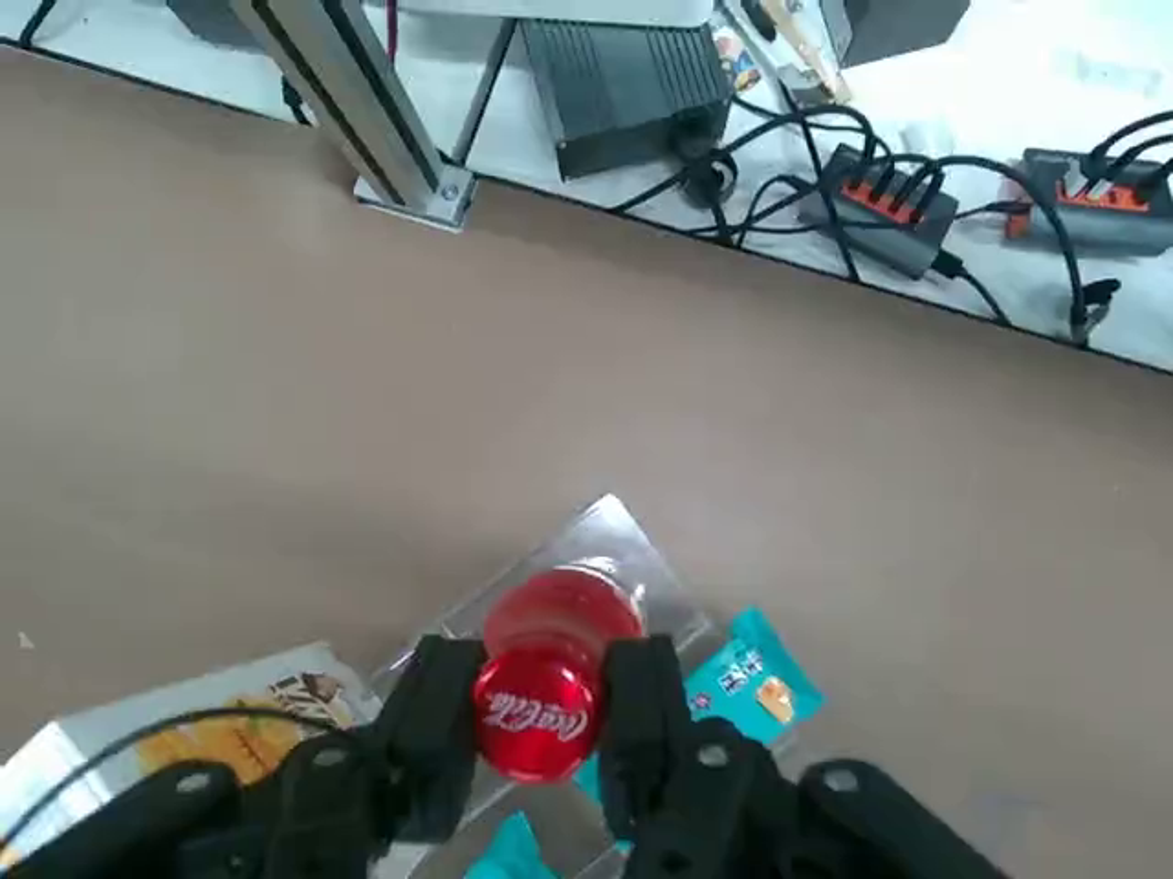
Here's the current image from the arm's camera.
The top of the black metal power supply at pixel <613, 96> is 0.054 m above the work surface.
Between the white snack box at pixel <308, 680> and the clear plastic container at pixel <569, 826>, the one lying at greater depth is the clear plastic container.
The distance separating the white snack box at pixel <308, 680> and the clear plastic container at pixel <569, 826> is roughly 0.198 m.
